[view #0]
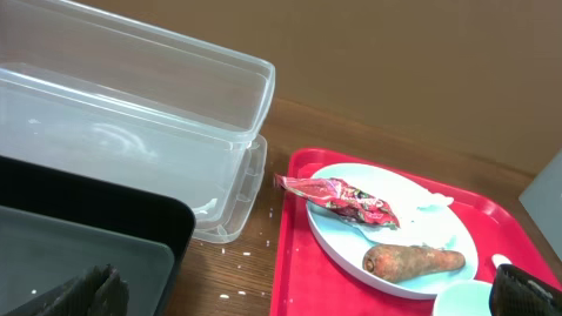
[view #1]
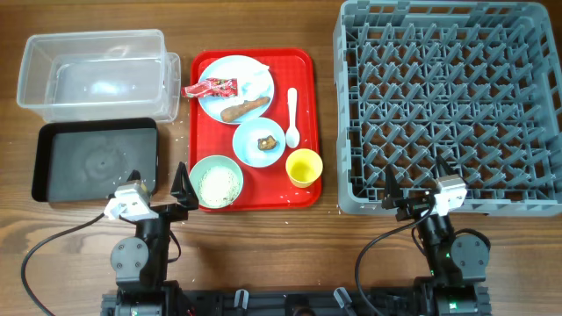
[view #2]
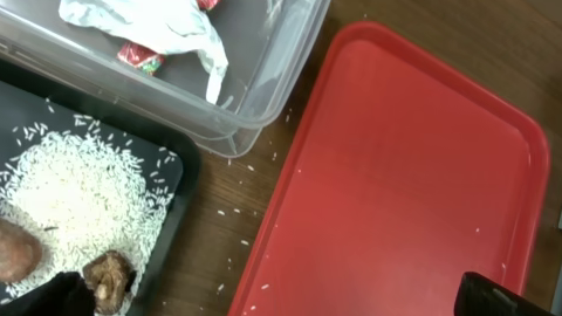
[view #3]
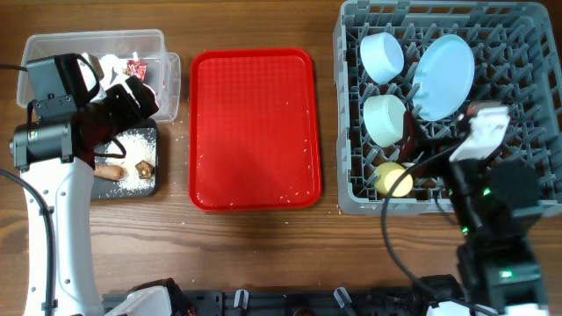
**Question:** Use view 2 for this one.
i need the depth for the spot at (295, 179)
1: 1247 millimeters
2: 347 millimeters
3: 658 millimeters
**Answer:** 2

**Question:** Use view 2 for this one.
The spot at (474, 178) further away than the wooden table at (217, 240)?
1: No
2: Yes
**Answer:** 2

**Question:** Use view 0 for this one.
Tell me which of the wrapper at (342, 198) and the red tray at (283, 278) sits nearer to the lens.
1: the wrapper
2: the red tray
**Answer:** 2

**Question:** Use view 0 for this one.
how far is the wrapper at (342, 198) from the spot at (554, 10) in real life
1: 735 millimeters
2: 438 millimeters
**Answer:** 2

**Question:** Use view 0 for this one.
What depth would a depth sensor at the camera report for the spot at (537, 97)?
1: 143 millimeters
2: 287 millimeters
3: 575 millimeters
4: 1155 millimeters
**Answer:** 3

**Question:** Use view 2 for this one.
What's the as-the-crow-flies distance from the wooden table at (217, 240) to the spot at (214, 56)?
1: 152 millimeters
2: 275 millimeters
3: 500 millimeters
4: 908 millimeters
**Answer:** 1

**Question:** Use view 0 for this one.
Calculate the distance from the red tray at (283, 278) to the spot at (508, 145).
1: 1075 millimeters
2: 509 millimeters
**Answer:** 2

